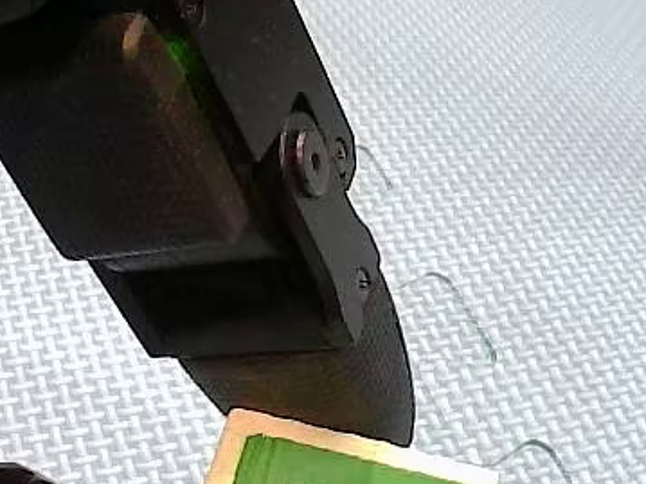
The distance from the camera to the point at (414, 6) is 16.2 in.
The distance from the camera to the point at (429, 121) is 13.7 in.
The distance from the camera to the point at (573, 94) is 14.8 in.
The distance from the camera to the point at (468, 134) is 13.7 in.
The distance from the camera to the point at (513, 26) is 16.1 in.
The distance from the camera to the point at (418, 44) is 15.3 in.
